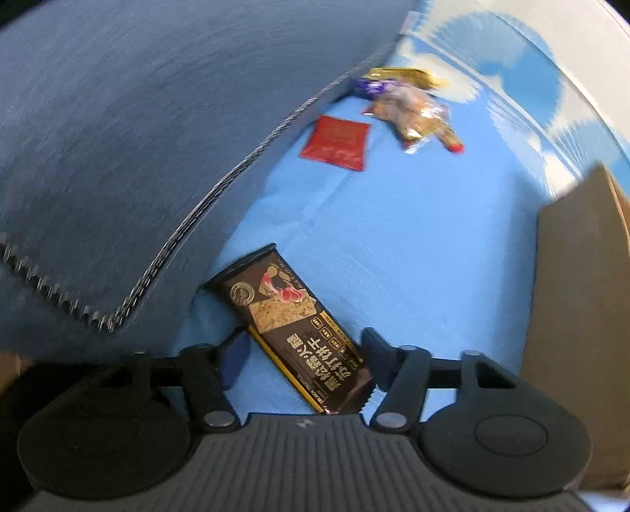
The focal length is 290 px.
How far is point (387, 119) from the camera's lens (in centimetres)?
28.9

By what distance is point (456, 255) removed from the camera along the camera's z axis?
0.237 metres

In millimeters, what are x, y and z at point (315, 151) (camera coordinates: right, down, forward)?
(7, -99, 245)

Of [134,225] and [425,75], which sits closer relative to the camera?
[134,225]

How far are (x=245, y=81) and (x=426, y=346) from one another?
0.202 metres

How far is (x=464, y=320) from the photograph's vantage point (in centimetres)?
21.1

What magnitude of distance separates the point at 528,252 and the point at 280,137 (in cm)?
29.8

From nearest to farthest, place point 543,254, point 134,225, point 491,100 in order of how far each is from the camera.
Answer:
1. point 134,225
2. point 543,254
3. point 491,100

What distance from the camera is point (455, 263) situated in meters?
0.233

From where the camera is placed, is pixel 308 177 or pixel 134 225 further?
pixel 308 177

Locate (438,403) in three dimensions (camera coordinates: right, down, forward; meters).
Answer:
(0.091, 0.096, 0.171)

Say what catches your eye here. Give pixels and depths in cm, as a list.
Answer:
- dark blue cushion [130, 150]: 8.7 cm
- red sachet [337, 142]: 25.0 cm
- black cracker packet [293, 321]: 14.8 cm
- blue cloth [414, 244]: 22.9 cm

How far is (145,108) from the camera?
0.083 m

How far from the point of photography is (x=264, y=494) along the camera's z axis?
0.124 ft

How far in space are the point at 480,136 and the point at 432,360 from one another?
401 mm

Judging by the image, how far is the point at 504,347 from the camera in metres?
0.211

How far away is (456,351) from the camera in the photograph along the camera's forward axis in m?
0.197

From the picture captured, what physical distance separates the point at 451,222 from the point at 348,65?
187 millimetres
